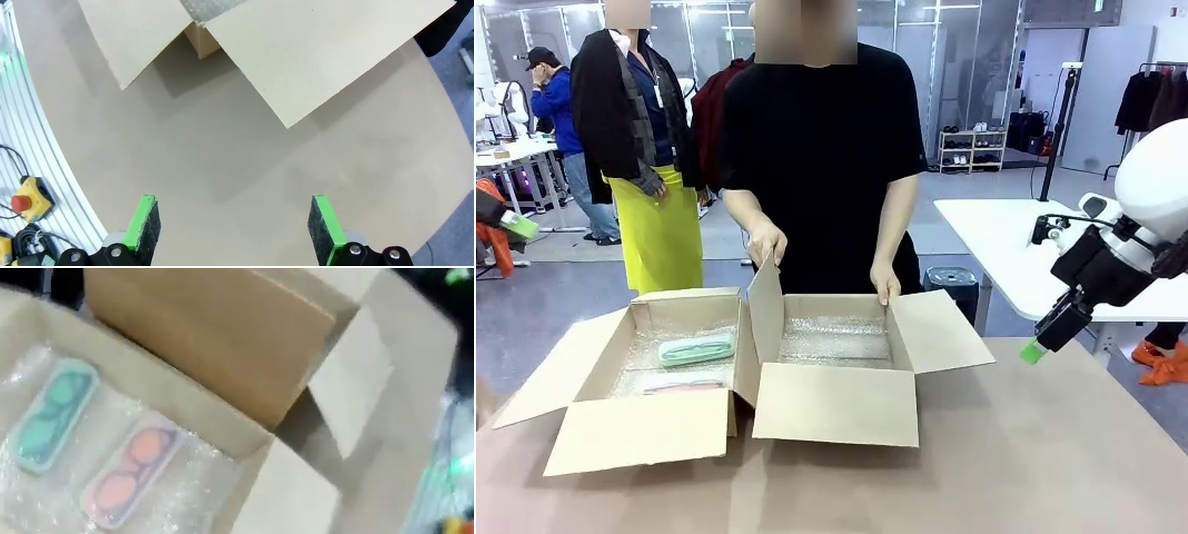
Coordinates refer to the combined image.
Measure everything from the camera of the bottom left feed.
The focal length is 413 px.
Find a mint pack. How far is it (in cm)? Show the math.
Location: (51, 415)
Opposite edges: (21, 467), (86, 363)
Size in the image = √((86 - 21)² + (467 - 363)²) = 123 px
Actual size ≈ 16.1 cm
Depth = focal length × actual size / size in the image = 413 × 16.1 / 123 = 54.1 cm
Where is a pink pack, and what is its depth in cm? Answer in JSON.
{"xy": [129, 471], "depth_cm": 53.6}
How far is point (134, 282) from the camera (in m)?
0.467
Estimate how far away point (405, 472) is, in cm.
63.9
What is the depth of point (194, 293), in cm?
42.7
